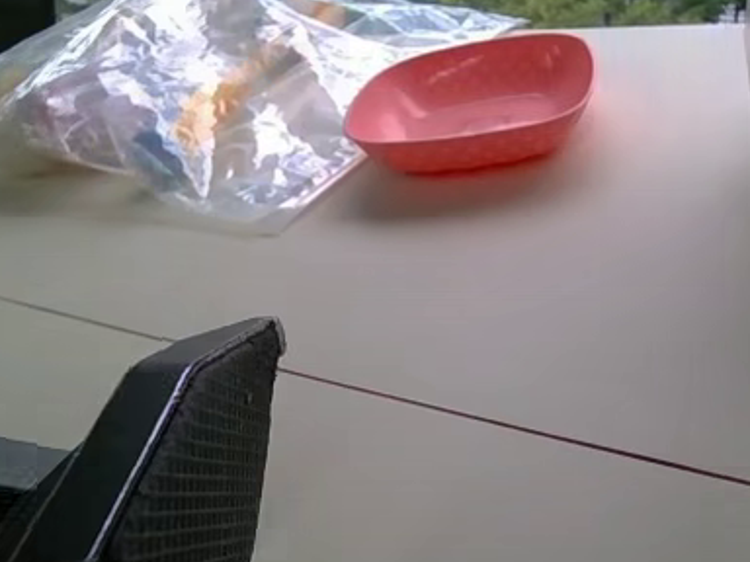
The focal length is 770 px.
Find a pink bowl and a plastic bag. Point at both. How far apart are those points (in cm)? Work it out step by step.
Pink bowl: pixel (477, 102), depth ≈ 52.2 cm
Plastic bag: pixel (202, 77), depth ≈ 54.5 cm
Difference in the image plane ≈ 19.6 cm
Depth difference = 54.5 − 52.2 = 2.3 cm
Straight-line distance = √(difference in the image plane² + depth difference²) = √(19.6² + 2.3²) = 19.7 cm
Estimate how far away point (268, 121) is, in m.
0.514
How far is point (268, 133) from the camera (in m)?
0.508
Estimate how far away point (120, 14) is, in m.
0.573
